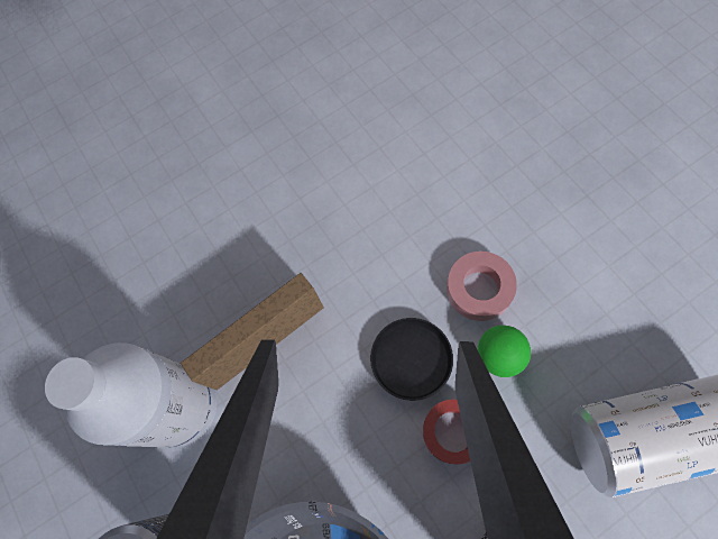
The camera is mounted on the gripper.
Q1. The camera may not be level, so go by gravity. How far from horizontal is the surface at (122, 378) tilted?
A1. 57 degrees

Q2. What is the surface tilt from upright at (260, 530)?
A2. 15 degrees

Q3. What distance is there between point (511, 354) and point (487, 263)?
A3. 88 millimetres

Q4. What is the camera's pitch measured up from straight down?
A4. 20 degrees

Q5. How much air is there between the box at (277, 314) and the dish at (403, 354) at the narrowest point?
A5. 57 millimetres

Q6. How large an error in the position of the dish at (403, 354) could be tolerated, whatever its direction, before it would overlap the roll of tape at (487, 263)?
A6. 25 millimetres

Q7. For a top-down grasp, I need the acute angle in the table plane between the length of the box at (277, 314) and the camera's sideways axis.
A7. 38 degrees

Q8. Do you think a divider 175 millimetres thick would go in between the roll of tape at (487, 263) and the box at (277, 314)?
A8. no

